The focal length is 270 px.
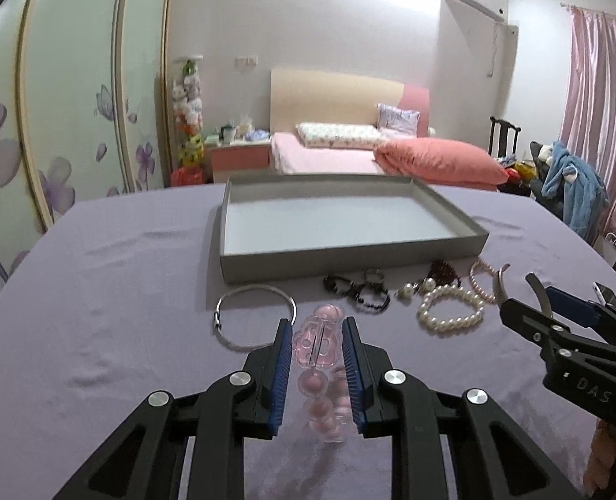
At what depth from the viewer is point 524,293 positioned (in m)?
0.255

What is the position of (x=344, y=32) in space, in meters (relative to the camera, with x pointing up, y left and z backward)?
(1.823, -0.284, -1.722)

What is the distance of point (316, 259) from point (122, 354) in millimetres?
191

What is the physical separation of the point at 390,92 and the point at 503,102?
1569 mm

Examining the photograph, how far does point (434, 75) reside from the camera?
202.9 centimetres

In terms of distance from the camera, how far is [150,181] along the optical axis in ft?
5.345

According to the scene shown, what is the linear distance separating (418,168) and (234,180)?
3.565 feet

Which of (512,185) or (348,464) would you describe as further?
(512,185)

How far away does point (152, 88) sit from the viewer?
145.6 cm

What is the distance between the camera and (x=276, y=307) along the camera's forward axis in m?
0.232

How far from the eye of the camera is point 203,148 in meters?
1.866

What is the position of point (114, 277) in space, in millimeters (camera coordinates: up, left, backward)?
(-28, 215, -245)

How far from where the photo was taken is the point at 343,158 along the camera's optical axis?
1639mm

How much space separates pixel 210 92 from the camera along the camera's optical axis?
5.965 ft

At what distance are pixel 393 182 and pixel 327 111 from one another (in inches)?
74.74

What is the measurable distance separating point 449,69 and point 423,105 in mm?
568

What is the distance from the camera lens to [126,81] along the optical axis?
104.9cm

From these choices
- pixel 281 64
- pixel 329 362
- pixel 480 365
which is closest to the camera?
pixel 329 362

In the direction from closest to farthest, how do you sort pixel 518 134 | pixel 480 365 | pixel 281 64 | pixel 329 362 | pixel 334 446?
pixel 329 362, pixel 334 446, pixel 480 365, pixel 281 64, pixel 518 134

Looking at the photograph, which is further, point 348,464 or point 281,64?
point 281,64

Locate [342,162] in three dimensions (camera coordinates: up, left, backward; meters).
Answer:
(0.528, -0.203, -1.570)

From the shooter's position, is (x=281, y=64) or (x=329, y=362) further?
(x=281, y=64)

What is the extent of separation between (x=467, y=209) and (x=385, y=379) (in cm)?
48.3
